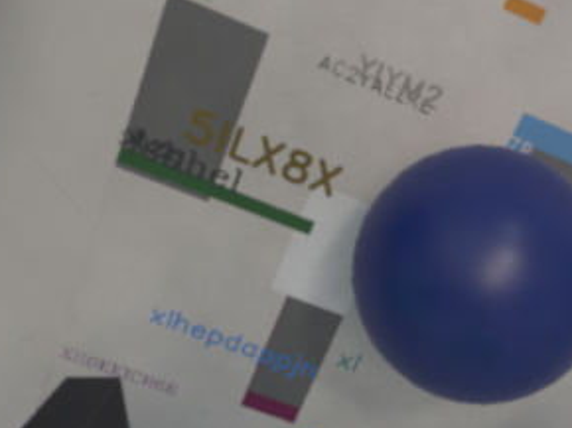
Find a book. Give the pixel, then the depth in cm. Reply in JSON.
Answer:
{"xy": [535, 2], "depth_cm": 15.9}

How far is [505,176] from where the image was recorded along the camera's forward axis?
137mm

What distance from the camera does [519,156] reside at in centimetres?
14.5

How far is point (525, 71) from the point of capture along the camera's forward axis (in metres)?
0.166

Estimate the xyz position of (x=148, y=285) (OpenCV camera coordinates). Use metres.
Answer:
(-0.035, 0.019, 0.205)

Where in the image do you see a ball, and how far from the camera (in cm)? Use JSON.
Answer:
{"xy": [482, 275], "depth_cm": 13.0}

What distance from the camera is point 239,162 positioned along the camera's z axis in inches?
7.36

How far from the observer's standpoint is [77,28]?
0.197 metres

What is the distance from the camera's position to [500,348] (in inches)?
5.18

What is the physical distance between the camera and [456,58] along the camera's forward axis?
0.549 ft

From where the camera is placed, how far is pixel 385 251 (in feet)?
0.466
